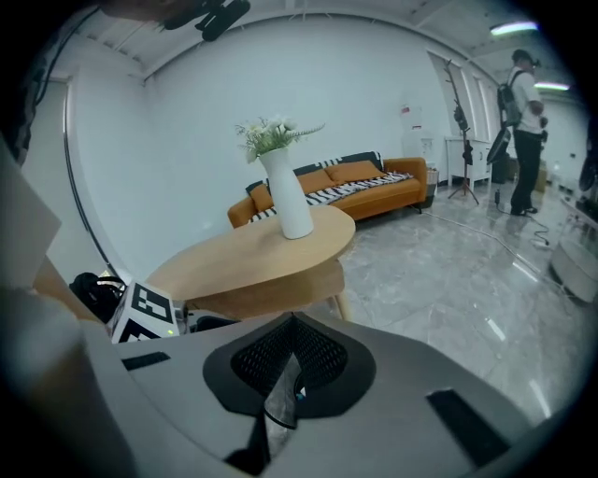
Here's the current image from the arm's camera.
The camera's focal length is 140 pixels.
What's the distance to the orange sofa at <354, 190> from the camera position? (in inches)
approximately 38.6in
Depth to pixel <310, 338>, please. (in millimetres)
approximately 83mm
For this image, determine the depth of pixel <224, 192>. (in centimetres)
approximately 143.2cm
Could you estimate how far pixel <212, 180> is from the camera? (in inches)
approximately 53.3in
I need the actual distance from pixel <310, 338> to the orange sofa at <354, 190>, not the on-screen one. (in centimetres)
approximately 109.3cm
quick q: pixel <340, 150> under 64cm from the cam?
no
